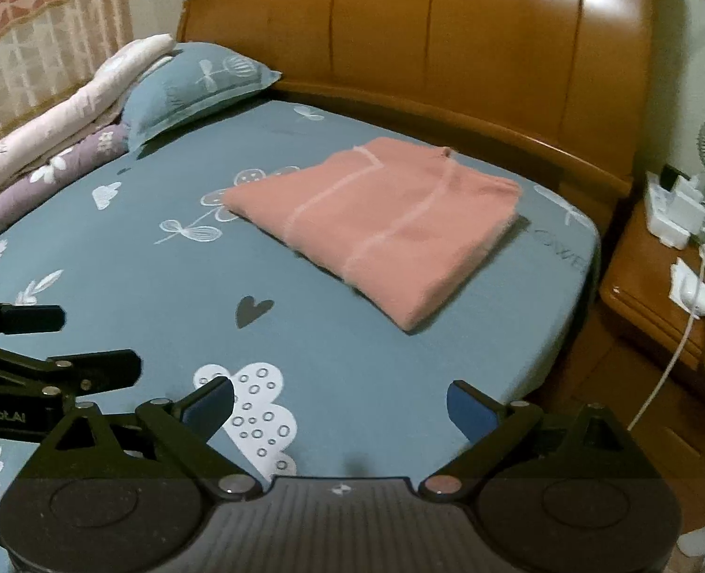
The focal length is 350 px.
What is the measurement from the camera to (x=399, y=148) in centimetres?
44.6

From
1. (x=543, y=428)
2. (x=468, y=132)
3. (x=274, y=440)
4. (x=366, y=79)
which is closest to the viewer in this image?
(x=543, y=428)

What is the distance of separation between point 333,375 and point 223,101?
0.807 meters

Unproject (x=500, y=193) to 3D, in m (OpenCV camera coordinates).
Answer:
(0.170, -0.108, 0.367)

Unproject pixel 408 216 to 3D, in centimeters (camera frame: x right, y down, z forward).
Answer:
(5.8, -7.2, 35.4)

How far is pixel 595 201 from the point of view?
0.413m

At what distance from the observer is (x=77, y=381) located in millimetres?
107

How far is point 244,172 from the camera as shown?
0.559 m

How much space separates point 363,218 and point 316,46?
600 mm

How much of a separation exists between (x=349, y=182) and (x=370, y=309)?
152 millimetres

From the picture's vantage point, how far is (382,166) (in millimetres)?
416

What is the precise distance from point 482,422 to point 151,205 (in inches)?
23.32

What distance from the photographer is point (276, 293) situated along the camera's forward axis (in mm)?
347

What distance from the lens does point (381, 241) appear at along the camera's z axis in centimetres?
32.4

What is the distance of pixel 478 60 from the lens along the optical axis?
0.445 meters

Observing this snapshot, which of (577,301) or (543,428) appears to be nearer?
(543,428)

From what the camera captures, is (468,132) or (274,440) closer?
(274,440)

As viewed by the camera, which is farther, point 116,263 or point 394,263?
point 116,263

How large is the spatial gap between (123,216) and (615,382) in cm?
78.7

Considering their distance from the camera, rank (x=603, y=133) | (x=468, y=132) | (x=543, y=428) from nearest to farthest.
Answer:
(x=543, y=428), (x=603, y=133), (x=468, y=132)

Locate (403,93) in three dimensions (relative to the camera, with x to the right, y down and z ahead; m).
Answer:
(0.098, -0.365, 0.583)

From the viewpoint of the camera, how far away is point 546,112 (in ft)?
1.345

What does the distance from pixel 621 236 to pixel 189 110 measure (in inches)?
36.37
